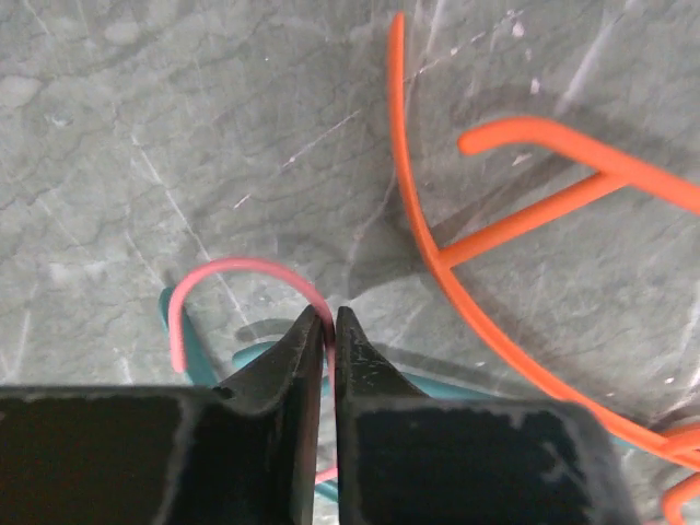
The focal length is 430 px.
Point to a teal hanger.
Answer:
(198, 360)

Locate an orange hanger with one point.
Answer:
(421, 240)

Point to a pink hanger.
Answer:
[236,265]

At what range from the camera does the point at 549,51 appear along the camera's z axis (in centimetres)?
11.5

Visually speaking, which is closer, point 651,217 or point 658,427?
point 651,217

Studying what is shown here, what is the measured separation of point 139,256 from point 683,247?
0.620 feet

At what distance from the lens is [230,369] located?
17.9 centimetres

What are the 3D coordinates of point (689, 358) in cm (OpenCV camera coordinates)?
(13.5, 3.7, 16.8)

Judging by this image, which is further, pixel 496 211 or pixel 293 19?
pixel 496 211

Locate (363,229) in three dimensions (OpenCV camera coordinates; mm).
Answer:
(5, -12, 145)

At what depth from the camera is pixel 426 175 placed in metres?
0.134

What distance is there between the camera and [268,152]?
0.436 feet

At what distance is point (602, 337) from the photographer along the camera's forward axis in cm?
16.4

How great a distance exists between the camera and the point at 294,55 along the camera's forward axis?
11.9 cm

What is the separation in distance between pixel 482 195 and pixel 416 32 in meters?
0.052

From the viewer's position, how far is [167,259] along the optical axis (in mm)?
154

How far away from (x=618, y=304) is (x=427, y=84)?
0.107 metres

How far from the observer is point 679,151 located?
0.127m

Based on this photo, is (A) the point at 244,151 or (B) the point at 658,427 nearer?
(A) the point at 244,151

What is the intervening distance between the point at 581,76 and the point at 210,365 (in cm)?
16.7
